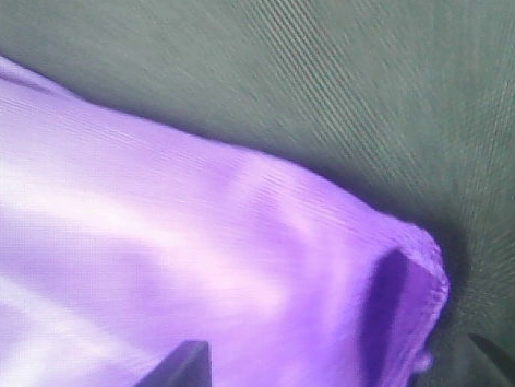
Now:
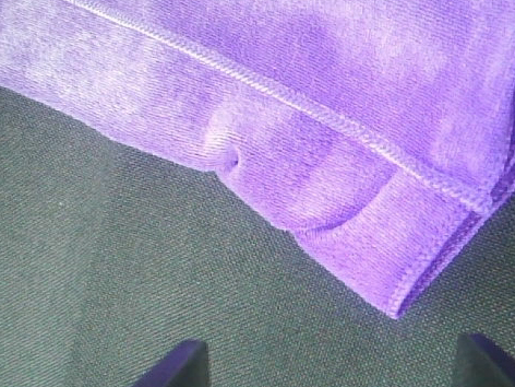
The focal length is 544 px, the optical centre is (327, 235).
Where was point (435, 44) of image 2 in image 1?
[270, 282]
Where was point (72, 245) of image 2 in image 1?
out of view
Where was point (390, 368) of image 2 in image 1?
out of view
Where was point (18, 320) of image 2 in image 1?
out of view
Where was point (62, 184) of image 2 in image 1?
out of view
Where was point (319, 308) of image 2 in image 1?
out of view
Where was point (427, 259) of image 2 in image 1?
out of view
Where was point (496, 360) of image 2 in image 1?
on the gripper
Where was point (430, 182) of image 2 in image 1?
out of view
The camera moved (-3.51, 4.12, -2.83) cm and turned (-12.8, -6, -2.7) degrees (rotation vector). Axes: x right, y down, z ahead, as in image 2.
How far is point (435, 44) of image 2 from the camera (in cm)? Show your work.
In image 1: (270, 282)
Lens distortion: small
With the camera's turn undone = (270, 282) rotated by (12.8, 6, 2.7) degrees = (328, 158)
Disparity in y = 158 − 44 = 114 px
Pixels from centre = 158 − 235 = -77 px
Depth = (focal length × move down − pixels from centre × move ahead) ÷ disparity = (544 × 4.12 − (-77) × (-2.83)) ÷ 114 = (2241.28 − 217.91) ÷ 114 = 2023.37 ÷ 114 = 17.7 cm
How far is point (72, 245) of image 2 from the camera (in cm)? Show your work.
In image 1: out of view, so can't triangulate
Depth ≈ 27.3 cm
